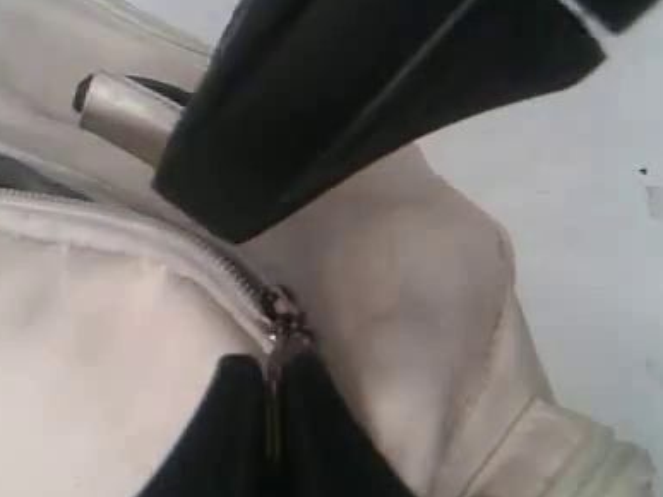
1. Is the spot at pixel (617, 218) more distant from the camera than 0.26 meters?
Yes.
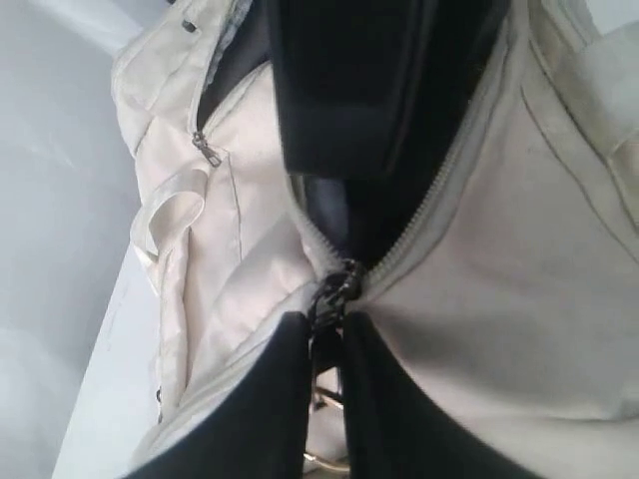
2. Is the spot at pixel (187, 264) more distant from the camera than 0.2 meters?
Yes.
